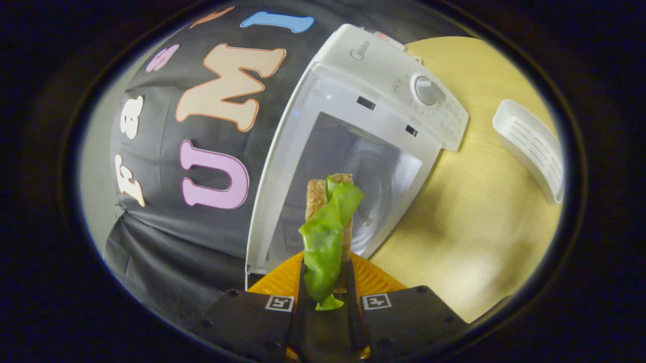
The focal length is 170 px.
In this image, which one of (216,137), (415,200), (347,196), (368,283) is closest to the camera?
(368,283)

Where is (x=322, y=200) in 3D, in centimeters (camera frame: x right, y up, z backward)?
(0.0, -1.3, -11.7)

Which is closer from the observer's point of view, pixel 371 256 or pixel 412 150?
pixel 412 150

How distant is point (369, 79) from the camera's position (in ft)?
0.374

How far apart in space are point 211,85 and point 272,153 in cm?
48.4

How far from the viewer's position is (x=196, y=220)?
0.518 m

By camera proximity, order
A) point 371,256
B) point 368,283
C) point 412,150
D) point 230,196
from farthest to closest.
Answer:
1. point 230,196
2. point 371,256
3. point 412,150
4. point 368,283

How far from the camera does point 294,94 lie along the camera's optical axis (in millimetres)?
134

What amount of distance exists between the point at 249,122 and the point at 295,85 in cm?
20.5

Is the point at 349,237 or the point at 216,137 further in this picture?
the point at 216,137

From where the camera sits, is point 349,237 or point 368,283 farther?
point 349,237

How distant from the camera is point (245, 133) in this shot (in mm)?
456

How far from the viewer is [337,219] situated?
0.103 meters

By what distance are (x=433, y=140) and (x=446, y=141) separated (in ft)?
0.075

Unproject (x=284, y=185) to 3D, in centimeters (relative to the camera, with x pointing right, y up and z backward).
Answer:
(-4.4, -0.1, -18.1)

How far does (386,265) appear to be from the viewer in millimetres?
271

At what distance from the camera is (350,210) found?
110mm

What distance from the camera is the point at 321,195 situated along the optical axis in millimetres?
119

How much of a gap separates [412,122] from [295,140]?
148 mm

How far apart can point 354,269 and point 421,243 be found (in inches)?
7.67

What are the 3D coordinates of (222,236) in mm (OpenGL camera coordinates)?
(-433, -252, -565)

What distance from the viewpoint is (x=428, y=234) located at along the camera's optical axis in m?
0.216

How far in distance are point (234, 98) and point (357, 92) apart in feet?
1.464
